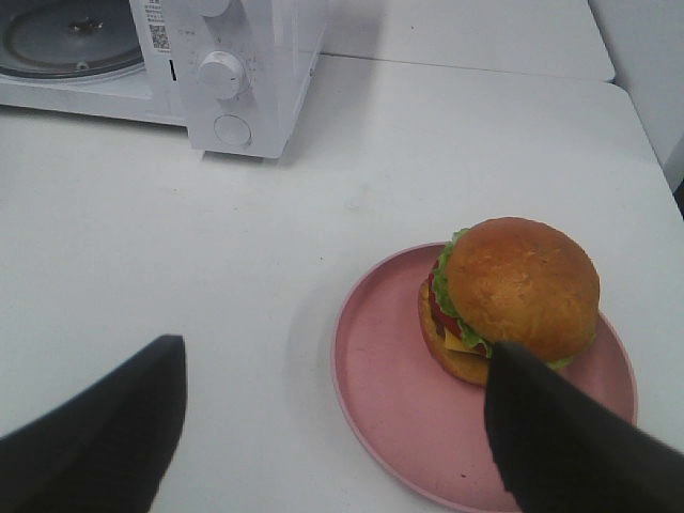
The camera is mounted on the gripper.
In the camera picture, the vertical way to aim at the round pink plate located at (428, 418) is down.
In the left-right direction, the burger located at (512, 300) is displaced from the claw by 10.2 cm right.
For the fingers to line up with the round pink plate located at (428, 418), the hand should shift 6.1 cm right.
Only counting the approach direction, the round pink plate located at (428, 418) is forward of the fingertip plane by 19.0 cm.
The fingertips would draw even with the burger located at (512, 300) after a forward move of 17.4 cm.
